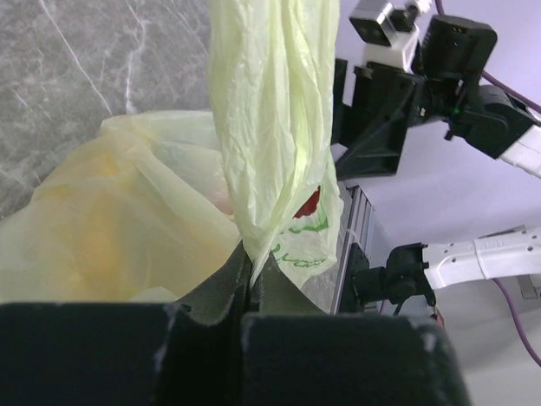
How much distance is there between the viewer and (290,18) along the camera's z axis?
104 mm

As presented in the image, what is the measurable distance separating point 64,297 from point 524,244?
57.5 cm

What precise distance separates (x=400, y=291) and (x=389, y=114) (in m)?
0.359

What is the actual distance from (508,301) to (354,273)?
744 millimetres

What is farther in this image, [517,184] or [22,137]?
[517,184]

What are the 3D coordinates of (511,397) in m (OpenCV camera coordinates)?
(0.900, 0.725, 1.245)

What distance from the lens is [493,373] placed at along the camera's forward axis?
122.8cm

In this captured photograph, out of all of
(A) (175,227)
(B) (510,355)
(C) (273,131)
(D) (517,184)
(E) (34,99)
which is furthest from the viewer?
(B) (510,355)

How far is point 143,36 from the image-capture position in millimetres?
427

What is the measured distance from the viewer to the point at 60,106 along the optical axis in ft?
1.029

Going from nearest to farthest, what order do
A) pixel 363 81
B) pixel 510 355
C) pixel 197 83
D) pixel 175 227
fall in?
pixel 175 227 < pixel 363 81 < pixel 197 83 < pixel 510 355

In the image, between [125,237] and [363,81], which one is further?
[363,81]

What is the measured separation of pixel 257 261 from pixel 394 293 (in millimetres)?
536

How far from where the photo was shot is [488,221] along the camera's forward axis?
2.703 feet

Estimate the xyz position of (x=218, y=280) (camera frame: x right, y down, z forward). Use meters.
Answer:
(-0.015, 0.022, 0.096)

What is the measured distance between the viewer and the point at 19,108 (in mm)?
284

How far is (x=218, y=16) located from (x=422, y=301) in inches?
42.49

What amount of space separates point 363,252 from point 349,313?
0.183 m

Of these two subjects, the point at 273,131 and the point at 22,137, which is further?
the point at 22,137

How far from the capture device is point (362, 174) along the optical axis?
35.5cm

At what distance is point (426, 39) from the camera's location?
1.224 feet

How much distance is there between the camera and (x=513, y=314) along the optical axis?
1092mm

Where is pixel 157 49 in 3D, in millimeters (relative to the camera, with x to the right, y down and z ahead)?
(-147, -200, 439)
